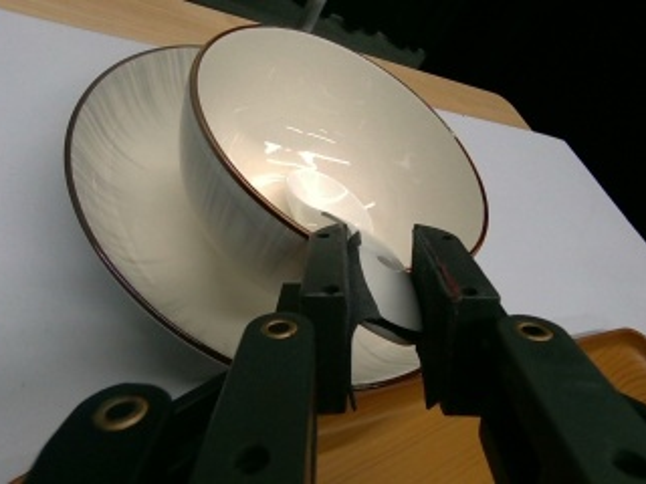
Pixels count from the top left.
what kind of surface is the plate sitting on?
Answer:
It's on a white surface, with light wood visible around it.
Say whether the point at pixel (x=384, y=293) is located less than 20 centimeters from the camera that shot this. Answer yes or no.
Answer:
yes
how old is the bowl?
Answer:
Can't tell the bowl's age from a photo.
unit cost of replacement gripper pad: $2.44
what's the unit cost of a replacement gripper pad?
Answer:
It's $2.44 per pad.
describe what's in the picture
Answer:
A dark two-fingered gripper holds a white spoon that rests in a cream bowl with a brown rim, and the bowl sits on a matching plate.
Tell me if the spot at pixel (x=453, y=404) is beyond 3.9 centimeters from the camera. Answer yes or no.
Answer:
yes
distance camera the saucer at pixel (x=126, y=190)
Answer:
18.0 centimeters
